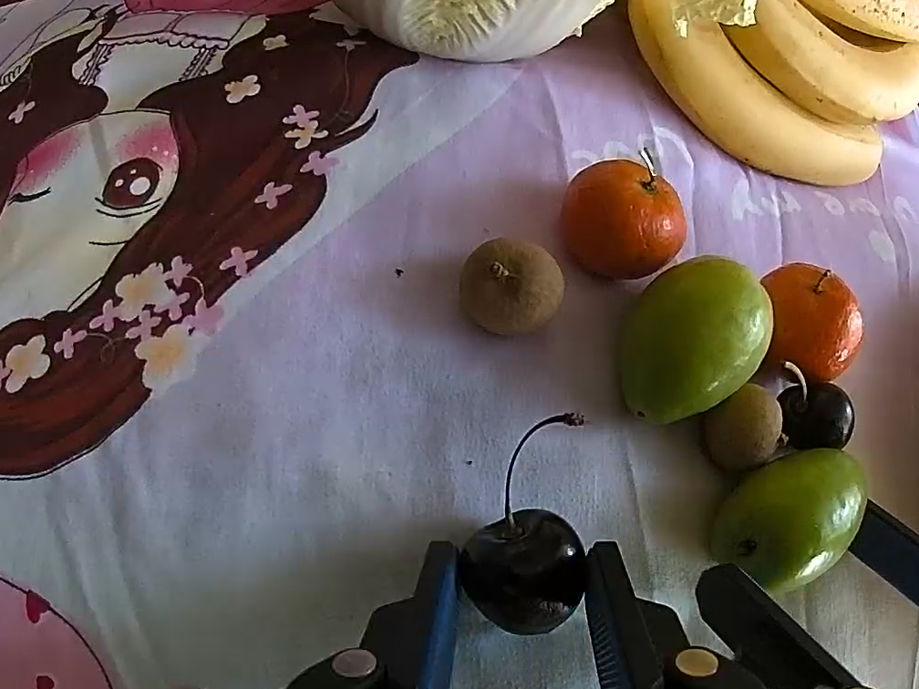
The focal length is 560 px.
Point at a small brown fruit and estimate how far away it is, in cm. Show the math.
Pixel: (511, 284)
Opposite edges: (459, 287), (563, 287)
Span in pixels = 563 - 459 = 104 px
Actual span ≈ 2.7 cm
Depth = focal length × actual span / span in pixels = 560 × 2.7 / 104 = 14.5 cm
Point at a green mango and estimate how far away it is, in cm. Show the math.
Pixel: (699, 330)
Opposite edges: (654, 279), (726, 398)
Span in pixels = √((726 - 654)² + (398 - 279)²) = 139 px
Actual span ≈ 3.7 cm
Depth = focal length × actual span / span in pixels = 560 × 3.7 / 139 = 14.9 cm
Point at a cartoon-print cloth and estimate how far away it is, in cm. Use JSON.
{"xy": [147, 395], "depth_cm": 12.2}
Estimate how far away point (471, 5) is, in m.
0.140
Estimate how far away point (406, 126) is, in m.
0.162
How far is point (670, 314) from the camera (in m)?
0.139
